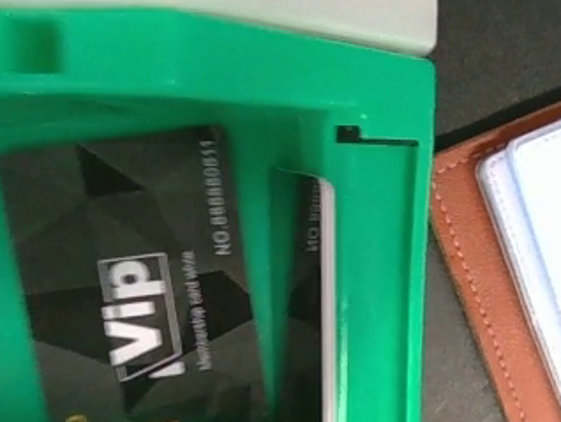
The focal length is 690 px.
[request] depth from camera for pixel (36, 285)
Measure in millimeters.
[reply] 172mm
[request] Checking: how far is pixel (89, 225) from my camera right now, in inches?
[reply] 6.6in
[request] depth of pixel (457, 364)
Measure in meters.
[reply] 0.173m
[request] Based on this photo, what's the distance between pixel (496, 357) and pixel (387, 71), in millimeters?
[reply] 82mm
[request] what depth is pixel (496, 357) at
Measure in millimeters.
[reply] 168mm
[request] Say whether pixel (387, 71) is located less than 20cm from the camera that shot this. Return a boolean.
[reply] true
